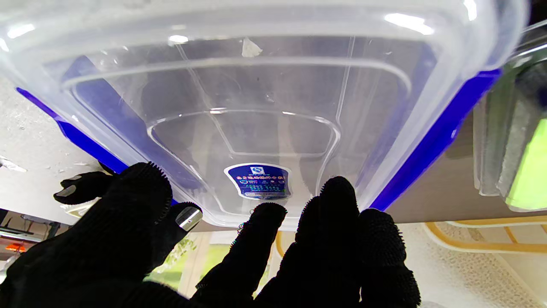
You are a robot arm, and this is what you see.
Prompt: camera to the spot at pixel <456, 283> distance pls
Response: Approx. 33.7 cm

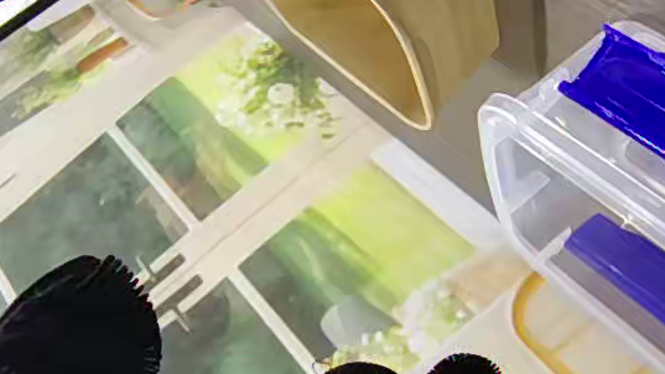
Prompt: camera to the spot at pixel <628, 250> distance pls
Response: Approx. 31.1 cm

